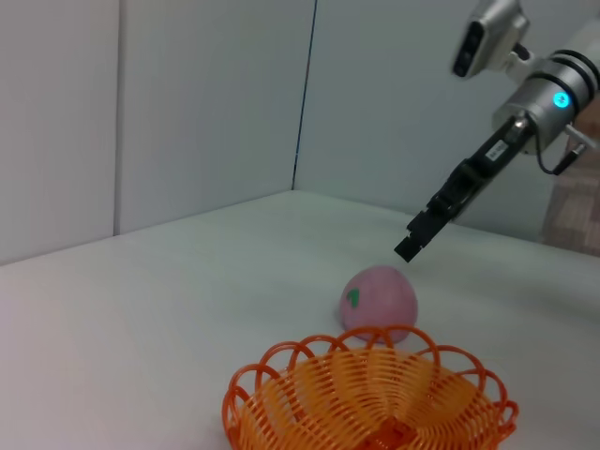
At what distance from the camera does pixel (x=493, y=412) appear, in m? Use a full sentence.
The camera is separated from pixel (x=493, y=412) by 0.311m.
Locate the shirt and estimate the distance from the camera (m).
I don't see the shirt anywhere in the frame.
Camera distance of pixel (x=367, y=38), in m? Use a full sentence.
In camera coordinates, pixel (x=367, y=38) has a depth of 0.792m.
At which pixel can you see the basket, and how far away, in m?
(x=375, y=389), 0.327m
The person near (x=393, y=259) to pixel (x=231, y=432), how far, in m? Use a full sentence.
This photo doesn't show any person.
